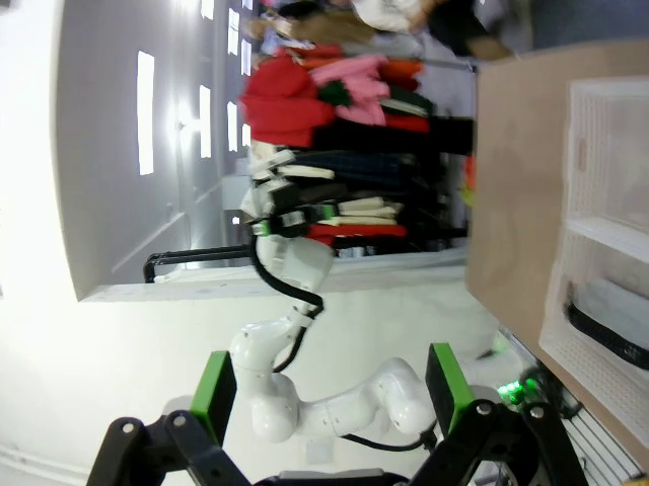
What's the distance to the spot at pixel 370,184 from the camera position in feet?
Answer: Along the camera's viewing axis, the spot at pixel 370,184 is 6.1ft out.
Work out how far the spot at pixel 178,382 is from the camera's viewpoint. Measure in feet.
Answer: From where the picture was taken, the spot at pixel 178,382 is about 6.3ft away.
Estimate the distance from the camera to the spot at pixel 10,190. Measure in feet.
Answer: The camera sees the spot at pixel 10,190 at a depth of 5.0ft.
